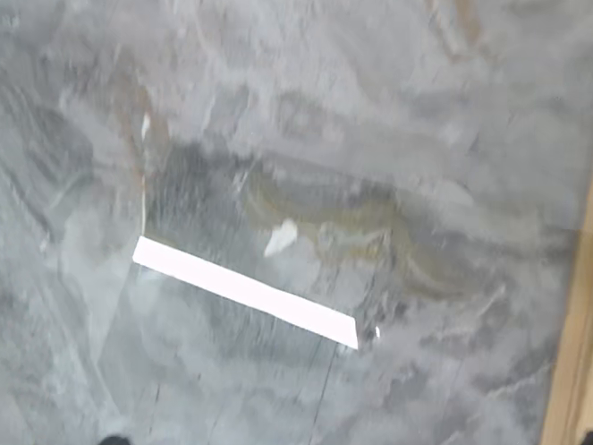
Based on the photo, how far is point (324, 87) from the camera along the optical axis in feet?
0.64

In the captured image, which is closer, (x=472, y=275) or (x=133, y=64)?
(x=472, y=275)

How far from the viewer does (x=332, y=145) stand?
0.19 meters

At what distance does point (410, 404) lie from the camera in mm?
187

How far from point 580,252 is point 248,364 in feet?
0.35

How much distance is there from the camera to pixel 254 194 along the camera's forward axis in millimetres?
202

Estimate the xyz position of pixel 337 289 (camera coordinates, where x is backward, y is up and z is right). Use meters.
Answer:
(-0.194, -0.019, 0.013)

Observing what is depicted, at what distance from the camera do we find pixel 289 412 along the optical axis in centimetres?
19.9

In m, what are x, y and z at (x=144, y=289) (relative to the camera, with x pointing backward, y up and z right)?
(-0.214, -0.019, -0.050)

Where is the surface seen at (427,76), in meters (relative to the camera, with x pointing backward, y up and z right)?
(-0.185, 0.044, 0.042)

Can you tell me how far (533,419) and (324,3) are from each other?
136mm

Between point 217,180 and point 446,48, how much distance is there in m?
0.09

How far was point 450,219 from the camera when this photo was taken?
18.3cm

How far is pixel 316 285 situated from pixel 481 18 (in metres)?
0.10

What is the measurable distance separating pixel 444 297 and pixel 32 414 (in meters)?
0.14

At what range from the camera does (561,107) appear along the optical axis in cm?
17.2

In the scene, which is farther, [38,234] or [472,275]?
[38,234]

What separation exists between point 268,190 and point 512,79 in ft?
0.28

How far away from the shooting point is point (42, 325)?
22.5 centimetres

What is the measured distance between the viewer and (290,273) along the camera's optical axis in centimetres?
19.8
